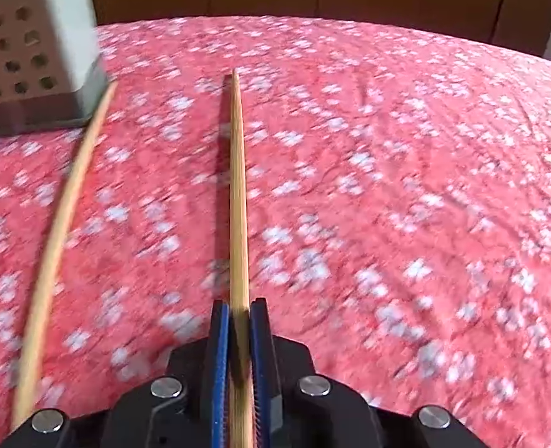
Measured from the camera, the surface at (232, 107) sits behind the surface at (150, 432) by 0.143 metres.
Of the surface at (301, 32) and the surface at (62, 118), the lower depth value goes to the surface at (62, 118).
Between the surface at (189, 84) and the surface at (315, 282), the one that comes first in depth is the surface at (315, 282).
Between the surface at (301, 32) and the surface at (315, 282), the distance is 0.223 metres.
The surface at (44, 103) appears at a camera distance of 0.182 metres.
